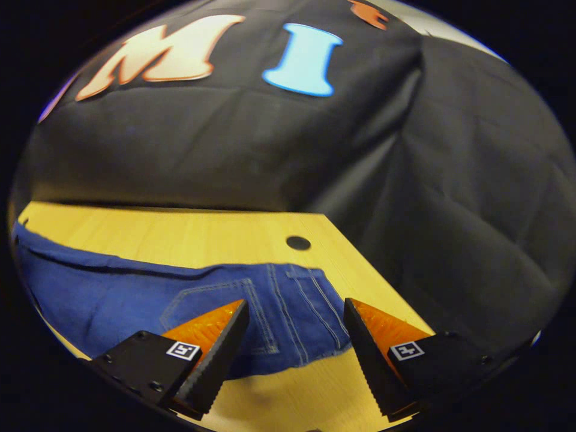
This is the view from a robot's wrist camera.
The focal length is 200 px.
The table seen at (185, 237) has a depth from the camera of 13.2 inches.
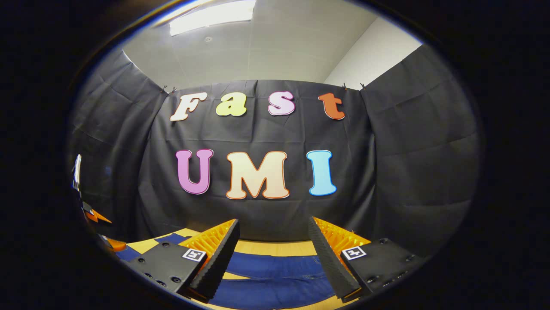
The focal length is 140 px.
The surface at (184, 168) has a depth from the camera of 27.4 inches.
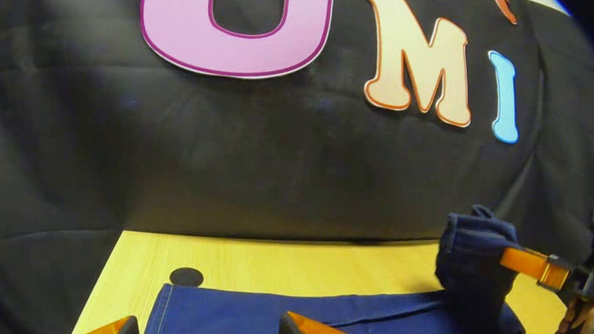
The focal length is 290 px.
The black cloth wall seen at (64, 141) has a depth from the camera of 14.0 inches.
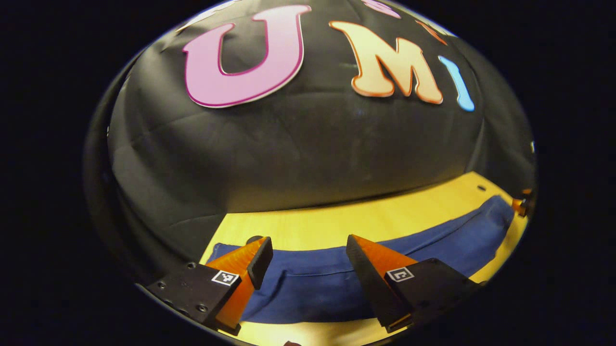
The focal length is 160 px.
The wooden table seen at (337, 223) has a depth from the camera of 14.6 inches.
